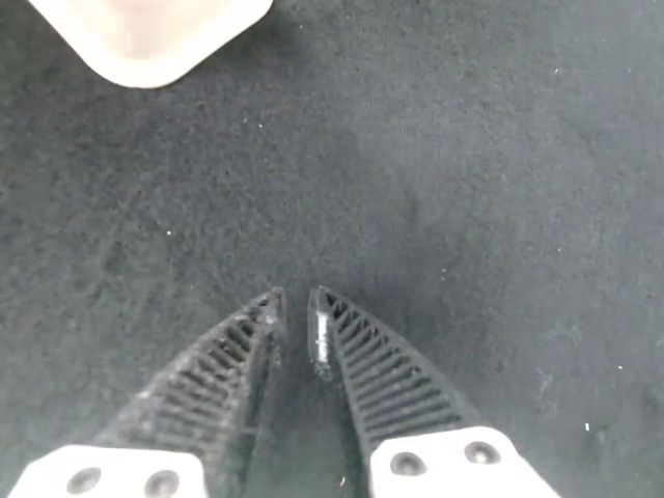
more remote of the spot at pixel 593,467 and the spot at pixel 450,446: the spot at pixel 593,467
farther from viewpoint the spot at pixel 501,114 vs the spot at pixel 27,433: the spot at pixel 501,114
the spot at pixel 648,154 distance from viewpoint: 227 millimetres
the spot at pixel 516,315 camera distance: 186 millimetres
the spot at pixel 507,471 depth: 75 millimetres
